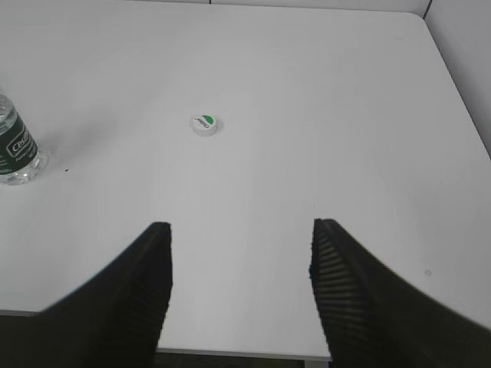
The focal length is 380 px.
How far apart are the fingertips and the bottle? Roughly is fine. Answer in a sentence. Answer: The bottle sits 37 cm from the gripper's fingertips.
Is the green label at <18, 145> to the gripper's left or to its right? Answer in a sentence. Answer: To reach the green label at <18, 145>, the hand has to go left.
What distance along the pointing axis separates the jaws from the green label at <18, 145>? Roughly is fine. Answer in a sentence. Answer: The forward distance from the fingertips along the gripper's axis to the green label at <18, 145> is 27 cm.
